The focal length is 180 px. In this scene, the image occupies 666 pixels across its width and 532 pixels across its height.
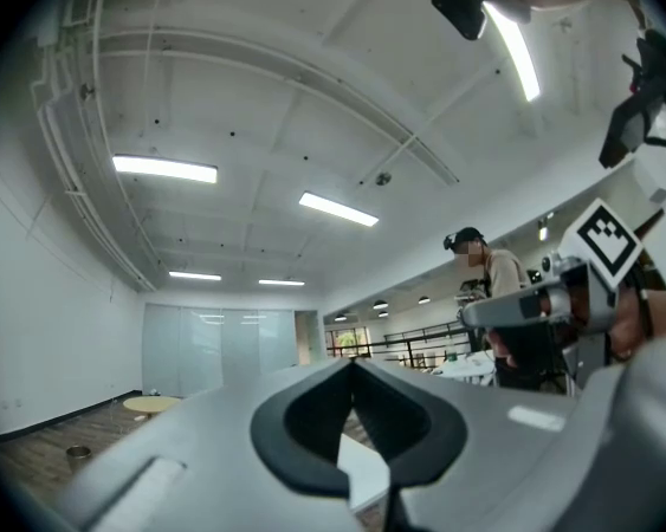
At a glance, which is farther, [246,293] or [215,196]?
[246,293]

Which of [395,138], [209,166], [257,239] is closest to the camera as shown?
[209,166]

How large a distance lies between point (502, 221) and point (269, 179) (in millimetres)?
3507

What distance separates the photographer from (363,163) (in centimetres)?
246.7

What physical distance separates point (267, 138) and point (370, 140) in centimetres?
135.7

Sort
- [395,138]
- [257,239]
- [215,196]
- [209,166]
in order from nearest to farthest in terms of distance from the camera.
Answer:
1. [209,166]
2. [395,138]
3. [215,196]
4. [257,239]

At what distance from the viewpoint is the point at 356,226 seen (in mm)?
3941

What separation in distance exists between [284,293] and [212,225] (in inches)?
115.79

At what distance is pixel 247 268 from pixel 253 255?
34.56 inches

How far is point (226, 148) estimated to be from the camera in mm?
1956

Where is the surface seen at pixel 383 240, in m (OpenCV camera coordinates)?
(1.125, -0.573, 3.825)

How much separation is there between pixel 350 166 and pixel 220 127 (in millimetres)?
1849

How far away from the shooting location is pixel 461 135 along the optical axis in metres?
1.772

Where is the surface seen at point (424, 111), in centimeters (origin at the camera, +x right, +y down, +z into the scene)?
(101.2, -180.1, 152.1)

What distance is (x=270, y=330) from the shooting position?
189.61 inches

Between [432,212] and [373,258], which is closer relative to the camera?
[432,212]

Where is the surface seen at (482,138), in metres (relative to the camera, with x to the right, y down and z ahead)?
(2.123, -1.888, 1.757)

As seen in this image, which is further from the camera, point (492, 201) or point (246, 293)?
point (246, 293)

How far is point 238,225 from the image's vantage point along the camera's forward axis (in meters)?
3.421

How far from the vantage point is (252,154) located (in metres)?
2.127

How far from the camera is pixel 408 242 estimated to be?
3.263 meters

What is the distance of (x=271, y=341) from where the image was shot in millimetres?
4707

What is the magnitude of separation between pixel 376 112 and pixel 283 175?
1590mm
